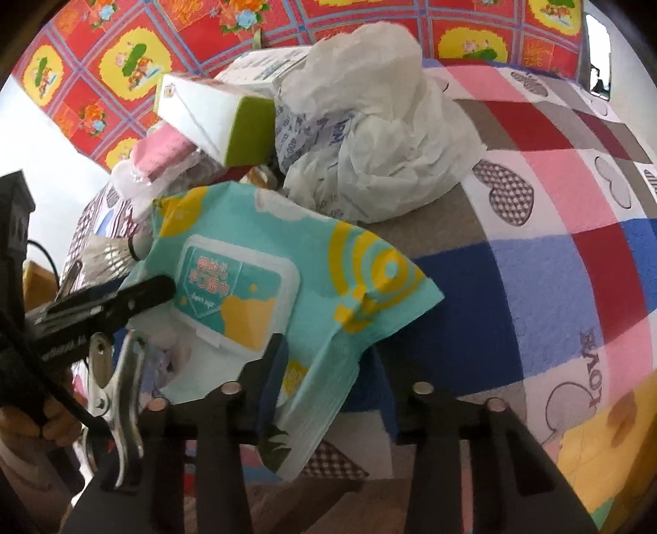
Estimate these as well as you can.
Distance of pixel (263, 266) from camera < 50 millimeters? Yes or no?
no
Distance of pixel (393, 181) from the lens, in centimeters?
Relative to the camera, pixel (393, 181) sits at a depth of 13.1 centimeters.
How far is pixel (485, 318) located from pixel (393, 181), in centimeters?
The direct distance between pixel (485, 318) and pixel (393, 181) works out to 9.0 centimeters.
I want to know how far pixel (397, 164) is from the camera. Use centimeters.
The depth of pixel (397, 164) is 13.0 centimeters.
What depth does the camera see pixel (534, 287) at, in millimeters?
Pixel (534, 287) lies at roughly 111 millimeters from the camera.
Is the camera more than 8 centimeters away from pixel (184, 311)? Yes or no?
yes
